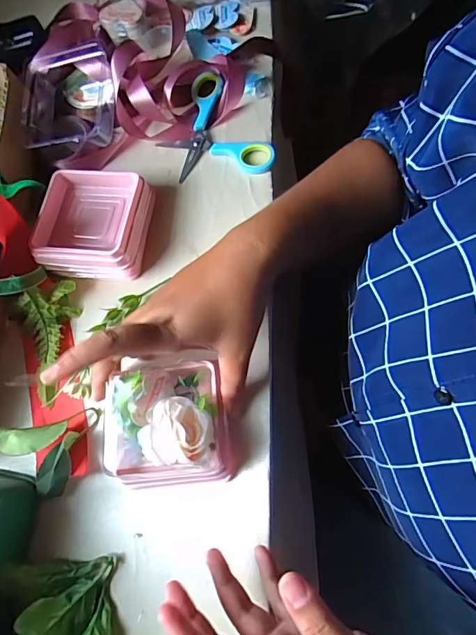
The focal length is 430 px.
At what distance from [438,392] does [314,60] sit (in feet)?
1.753

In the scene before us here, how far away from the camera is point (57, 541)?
33.8cm

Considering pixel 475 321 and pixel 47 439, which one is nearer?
pixel 475 321

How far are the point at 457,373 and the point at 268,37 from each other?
0.387m

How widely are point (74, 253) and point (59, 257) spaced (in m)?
0.015

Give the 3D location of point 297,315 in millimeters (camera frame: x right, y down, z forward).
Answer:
(84, -3, 608)

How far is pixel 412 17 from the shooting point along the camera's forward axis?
577 mm

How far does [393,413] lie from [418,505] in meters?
0.060

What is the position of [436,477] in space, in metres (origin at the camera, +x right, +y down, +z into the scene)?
(0.122, 0.098, 0.266)

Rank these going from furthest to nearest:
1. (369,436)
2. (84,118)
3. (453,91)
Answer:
1. (84,118)
2. (369,436)
3. (453,91)

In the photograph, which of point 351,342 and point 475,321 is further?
point 351,342

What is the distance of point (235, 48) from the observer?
1.492 ft

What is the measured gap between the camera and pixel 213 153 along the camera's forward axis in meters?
0.419

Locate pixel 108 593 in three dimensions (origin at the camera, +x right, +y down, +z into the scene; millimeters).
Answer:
(-96, 205, 321)

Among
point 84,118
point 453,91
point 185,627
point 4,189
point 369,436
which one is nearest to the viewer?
point 185,627

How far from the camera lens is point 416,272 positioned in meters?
0.282

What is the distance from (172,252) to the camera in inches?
15.94

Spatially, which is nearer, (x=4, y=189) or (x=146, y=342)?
(x=146, y=342)

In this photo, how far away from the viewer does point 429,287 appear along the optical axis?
0.277 m

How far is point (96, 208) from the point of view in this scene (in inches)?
15.87

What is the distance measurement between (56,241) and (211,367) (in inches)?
7.06

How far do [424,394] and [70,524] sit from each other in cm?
28.3

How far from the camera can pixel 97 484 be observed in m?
0.345
